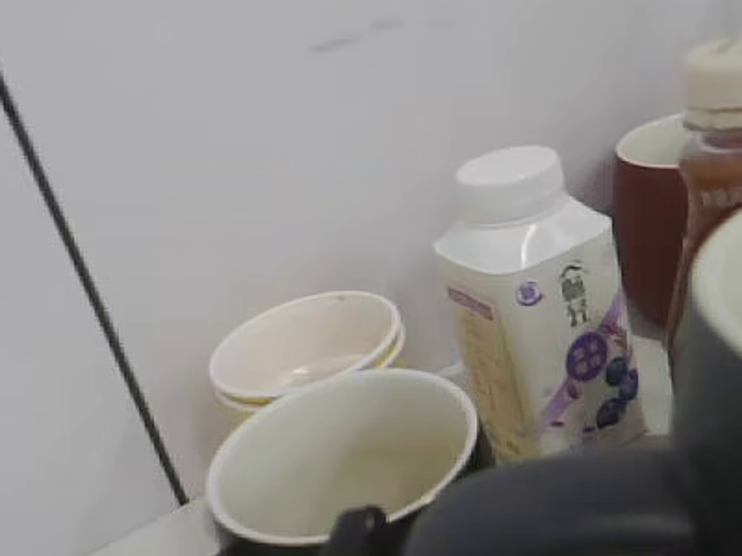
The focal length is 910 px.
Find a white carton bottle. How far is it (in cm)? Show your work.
Location: (531, 321)
Edges: (455, 328), (619, 279)
Size in the image = sqrt((619 - 455)^2 + (328 - 279)^2) = 171 px
True size: about 6.6 cm
Depth = focal length * true size / size in the image = 910 * 6.6 / 171 = 35.1 cm
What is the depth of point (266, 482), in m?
0.283
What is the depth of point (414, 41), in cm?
40.6
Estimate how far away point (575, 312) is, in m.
0.338
